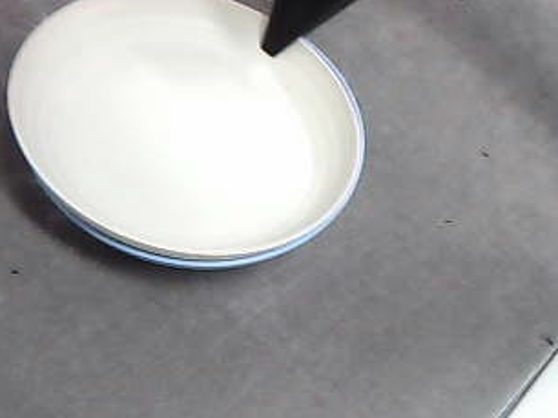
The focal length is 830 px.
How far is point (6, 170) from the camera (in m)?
0.50
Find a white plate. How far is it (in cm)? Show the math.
Position in the image: (190, 145)
Endpoints: (11, 69), (357, 180)
Size in the image = sqrt((357 - 11)^2 + (180 - 69)^2) = 363 px
Physical size: about 21.7 cm
Depth = focal length * physical size / size in the image = 830 * 21.7 / 363 = 49.6 cm
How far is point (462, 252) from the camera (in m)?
0.56
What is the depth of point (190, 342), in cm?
47.0
